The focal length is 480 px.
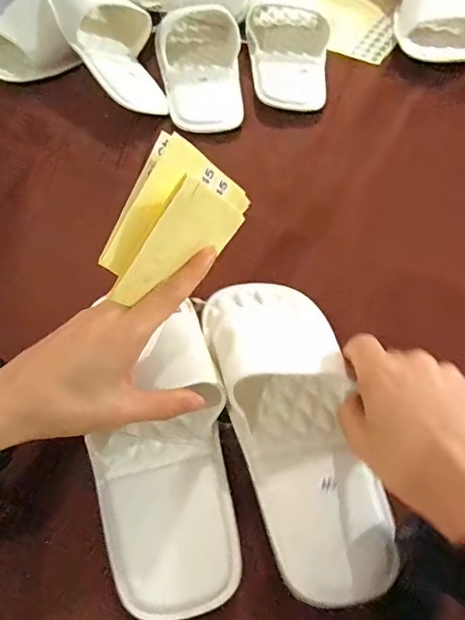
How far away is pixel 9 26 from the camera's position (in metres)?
0.541

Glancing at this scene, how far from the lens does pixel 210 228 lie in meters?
0.311

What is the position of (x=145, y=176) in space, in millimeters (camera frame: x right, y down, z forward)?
(-50, -75, 273)

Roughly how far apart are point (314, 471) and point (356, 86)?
0.468m

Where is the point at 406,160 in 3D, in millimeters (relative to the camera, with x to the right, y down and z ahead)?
(184, -158, 538)

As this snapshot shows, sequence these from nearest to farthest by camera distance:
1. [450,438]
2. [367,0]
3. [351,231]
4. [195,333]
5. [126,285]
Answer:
[450,438] < [126,285] < [195,333] < [351,231] < [367,0]

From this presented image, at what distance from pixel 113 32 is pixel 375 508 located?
603 millimetres

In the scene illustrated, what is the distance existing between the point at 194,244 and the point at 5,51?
0.423 metres

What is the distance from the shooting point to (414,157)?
54.2 centimetres

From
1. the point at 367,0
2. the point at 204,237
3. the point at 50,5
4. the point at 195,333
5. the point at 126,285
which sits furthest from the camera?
the point at 367,0

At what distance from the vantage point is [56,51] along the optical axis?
0.552m

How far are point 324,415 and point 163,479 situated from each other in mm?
122

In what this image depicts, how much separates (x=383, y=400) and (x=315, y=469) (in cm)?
7.5

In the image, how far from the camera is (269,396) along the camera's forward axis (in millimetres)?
345

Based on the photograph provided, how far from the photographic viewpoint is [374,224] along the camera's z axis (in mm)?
495

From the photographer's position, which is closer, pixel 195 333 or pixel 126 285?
pixel 126 285

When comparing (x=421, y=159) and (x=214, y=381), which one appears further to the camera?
(x=421, y=159)

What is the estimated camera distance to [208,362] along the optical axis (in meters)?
0.326

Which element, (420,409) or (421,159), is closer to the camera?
(420,409)

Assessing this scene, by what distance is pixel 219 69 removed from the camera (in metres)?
0.581

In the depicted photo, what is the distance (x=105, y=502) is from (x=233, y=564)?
0.091 meters

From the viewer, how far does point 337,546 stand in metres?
0.287

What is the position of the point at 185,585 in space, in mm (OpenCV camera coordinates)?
(-28, 162, 269)
